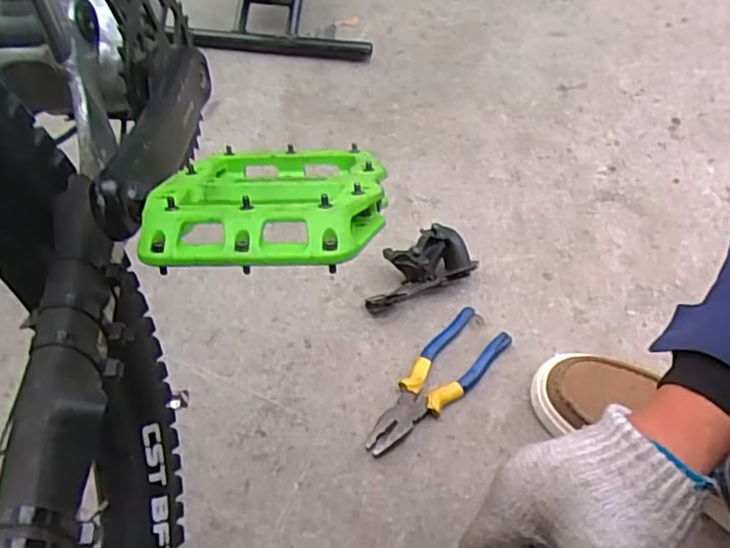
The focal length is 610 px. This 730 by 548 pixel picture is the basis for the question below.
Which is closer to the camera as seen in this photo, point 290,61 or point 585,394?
point 585,394

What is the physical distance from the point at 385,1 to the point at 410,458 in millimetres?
773

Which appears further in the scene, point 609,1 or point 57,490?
point 609,1

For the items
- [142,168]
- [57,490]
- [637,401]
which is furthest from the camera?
[637,401]

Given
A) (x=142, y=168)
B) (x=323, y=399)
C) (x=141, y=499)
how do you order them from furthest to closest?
(x=323, y=399) > (x=141, y=499) > (x=142, y=168)

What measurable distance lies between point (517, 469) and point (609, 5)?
0.935 m

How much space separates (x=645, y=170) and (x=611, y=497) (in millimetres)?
626

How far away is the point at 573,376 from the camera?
1.960 feet

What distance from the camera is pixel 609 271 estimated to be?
0.733m

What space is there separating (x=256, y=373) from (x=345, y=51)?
0.544 m

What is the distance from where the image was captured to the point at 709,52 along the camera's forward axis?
0.948 metres

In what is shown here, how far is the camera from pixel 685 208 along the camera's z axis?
781 mm

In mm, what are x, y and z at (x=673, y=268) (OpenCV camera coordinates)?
(367, -6, 730)

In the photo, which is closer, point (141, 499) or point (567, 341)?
point (141, 499)

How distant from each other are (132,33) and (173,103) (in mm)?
68

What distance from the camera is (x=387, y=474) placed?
0.600 metres

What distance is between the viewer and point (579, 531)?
30.3 cm

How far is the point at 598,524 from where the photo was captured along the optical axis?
11.86 inches

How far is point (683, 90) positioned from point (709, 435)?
29.54 inches

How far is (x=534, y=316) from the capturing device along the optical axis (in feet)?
2.288

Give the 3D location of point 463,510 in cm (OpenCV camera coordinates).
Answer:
(9.3, 22.4, 58.3)

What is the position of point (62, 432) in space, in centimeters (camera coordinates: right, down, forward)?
(-12.7, 6.7, 25.8)

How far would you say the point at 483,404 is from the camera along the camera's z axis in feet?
2.102
